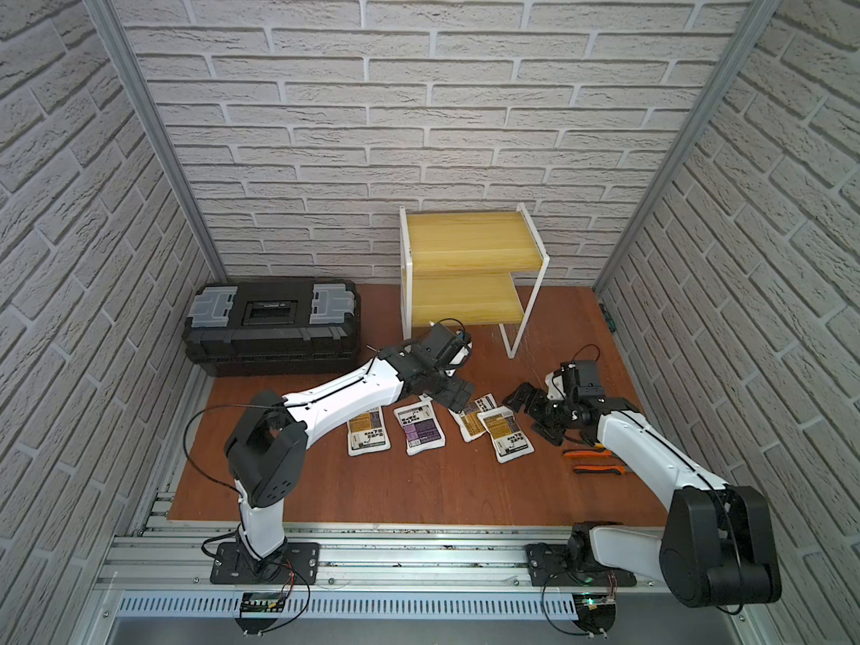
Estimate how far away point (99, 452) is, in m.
0.734
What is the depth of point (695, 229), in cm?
87.3
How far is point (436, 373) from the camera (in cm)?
70.6
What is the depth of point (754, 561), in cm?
41.6
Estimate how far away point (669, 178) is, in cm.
94.1
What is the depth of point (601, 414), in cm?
61.5
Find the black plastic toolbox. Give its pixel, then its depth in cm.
(232, 327), 90.4 cm
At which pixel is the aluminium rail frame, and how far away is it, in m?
(461, 567), 0.765 m
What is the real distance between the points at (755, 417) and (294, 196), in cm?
110.8
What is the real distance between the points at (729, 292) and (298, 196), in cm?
99.6
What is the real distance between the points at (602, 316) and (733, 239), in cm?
42.6
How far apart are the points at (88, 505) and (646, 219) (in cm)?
140.7
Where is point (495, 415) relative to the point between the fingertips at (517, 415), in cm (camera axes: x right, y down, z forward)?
-3.8, 1.1, 4.8
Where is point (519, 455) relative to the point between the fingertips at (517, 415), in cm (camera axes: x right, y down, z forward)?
0.5, 9.4, 0.5
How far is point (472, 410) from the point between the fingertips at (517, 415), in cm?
11.2
